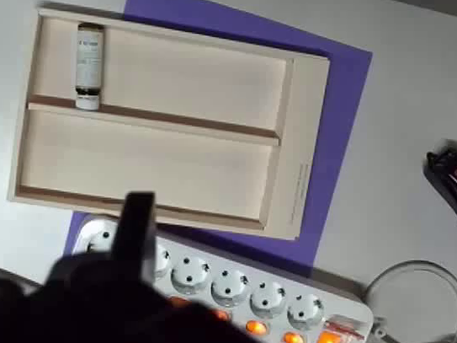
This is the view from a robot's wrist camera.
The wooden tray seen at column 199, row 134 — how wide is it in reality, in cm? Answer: About 16.2 cm, judging by the image.
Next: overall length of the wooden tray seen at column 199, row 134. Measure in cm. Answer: Around 29.2 cm, longest side.
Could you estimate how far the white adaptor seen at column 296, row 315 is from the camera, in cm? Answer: The white adaptor seen at column 296, row 315 sits about 63.8 cm away.
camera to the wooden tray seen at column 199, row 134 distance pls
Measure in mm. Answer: Approximately 613 mm.
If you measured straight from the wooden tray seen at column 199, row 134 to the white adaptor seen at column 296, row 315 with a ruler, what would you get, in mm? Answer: Straight line: 213 mm.
